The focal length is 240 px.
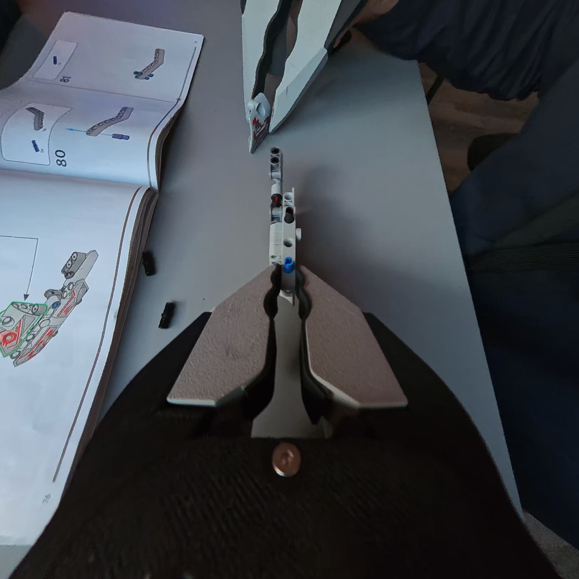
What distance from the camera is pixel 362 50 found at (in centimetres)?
26.2

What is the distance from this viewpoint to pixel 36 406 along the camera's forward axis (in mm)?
122

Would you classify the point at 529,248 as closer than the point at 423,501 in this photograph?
No

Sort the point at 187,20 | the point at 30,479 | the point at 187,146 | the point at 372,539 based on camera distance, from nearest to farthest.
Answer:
the point at 372,539 < the point at 30,479 < the point at 187,146 < the point at 187,20

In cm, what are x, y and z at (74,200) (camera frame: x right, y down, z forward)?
(-13.4, -5.5, 15.1)

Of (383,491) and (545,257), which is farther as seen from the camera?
(545,257)

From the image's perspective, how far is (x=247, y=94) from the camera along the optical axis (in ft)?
0.629

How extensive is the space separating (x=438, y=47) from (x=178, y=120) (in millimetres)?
281

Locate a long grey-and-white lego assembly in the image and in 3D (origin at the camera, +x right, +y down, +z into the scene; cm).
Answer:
(282, 225), at (-0.4, -3.8, 14.6)

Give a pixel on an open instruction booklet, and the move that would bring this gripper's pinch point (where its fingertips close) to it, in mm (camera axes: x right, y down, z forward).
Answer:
(78, 188), offset (-134, -50, 3)

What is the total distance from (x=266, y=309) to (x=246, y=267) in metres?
0.076

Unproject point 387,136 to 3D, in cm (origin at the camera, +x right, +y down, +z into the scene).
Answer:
(9.1, -14.2, 22.4)

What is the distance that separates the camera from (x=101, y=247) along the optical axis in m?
0.144

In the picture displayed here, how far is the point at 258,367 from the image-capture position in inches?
2.89

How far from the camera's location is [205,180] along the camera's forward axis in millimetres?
186

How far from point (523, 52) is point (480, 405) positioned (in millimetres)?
361

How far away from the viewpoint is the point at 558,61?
0.243 m

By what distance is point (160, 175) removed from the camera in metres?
0.183

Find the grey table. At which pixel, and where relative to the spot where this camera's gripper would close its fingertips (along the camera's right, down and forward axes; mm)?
(360, 219), offset (56, -40, 39)

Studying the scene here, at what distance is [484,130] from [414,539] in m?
2.027

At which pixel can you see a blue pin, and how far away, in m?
[288, 262], 0.132 m
